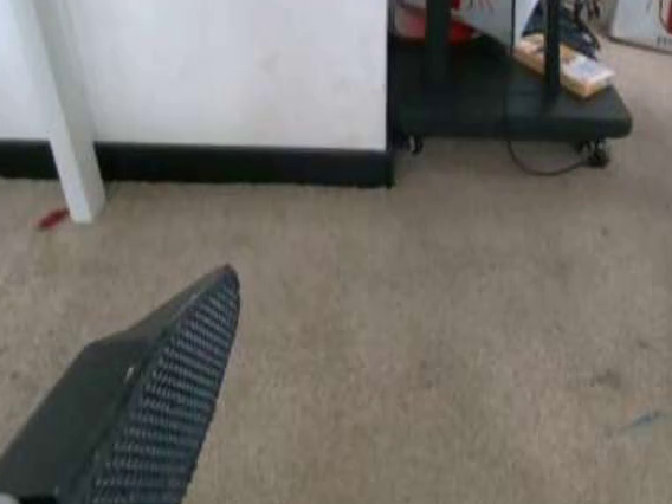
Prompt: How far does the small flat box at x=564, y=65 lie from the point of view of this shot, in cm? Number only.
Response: 97

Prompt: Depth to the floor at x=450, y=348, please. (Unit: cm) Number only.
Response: 68

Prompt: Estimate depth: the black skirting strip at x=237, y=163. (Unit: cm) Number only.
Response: 90

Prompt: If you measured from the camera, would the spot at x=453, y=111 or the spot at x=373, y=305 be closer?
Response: spot at x=373, y=305

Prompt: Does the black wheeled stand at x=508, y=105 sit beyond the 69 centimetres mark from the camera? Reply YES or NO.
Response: YES.

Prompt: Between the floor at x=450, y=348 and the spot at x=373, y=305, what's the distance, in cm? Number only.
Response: 11

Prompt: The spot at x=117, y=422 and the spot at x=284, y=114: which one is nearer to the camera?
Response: spot at x=117, y=422

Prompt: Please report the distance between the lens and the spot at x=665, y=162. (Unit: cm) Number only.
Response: 95

